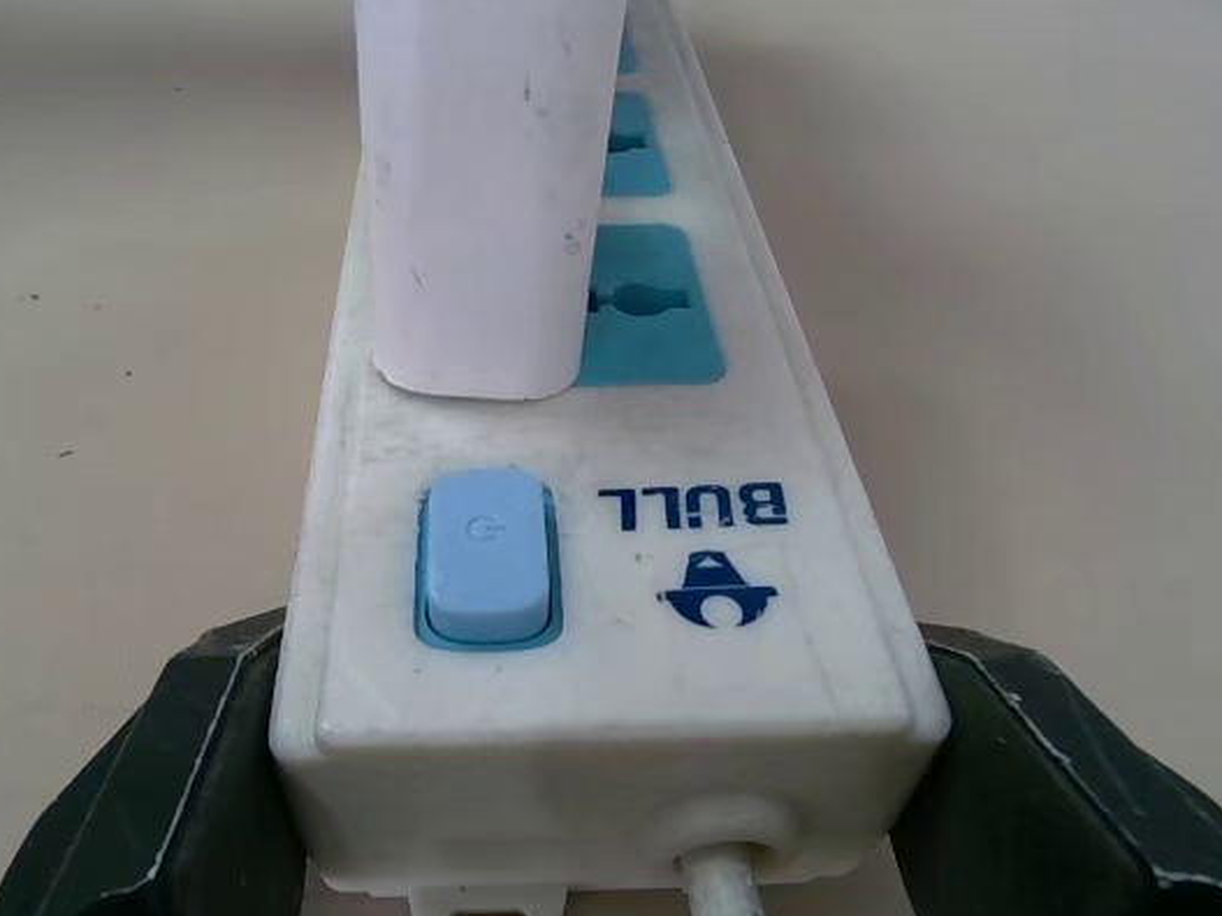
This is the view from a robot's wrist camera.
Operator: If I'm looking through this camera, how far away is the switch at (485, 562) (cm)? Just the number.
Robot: 7.8
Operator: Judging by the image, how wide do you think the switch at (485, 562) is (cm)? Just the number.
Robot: 1.2
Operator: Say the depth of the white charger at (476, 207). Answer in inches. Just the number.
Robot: 3.2
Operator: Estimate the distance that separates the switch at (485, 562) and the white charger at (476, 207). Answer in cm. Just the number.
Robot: 3.1
